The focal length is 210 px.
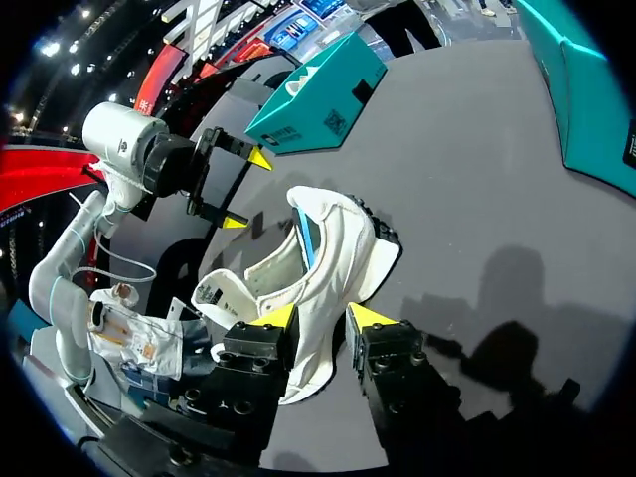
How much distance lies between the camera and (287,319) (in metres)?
0.100

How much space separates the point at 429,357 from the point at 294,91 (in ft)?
2.400

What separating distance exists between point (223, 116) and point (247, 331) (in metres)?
2.714

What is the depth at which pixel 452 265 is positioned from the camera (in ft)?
0.572

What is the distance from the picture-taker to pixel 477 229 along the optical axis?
0.167 metres

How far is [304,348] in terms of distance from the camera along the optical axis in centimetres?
18.7

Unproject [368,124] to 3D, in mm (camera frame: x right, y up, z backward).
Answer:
(90, 207, -376)

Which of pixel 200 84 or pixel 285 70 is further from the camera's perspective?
pixel 285 70

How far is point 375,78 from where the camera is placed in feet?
1.348

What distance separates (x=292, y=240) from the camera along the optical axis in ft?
0.778

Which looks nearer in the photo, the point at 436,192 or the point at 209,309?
the point at 209,309

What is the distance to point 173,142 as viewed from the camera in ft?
0.667

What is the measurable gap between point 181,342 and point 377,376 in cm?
130.0

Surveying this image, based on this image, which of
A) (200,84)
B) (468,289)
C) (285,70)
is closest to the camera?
(468,289)

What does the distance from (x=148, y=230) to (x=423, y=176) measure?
276.6 centimetres

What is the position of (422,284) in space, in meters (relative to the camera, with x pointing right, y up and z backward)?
(0.101, -0.056, -0.190)

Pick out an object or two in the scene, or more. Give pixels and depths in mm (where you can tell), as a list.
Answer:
- white shoe (295, 88)
- dark code sticker (335, 121): 387 mm

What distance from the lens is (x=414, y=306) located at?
0.609ft
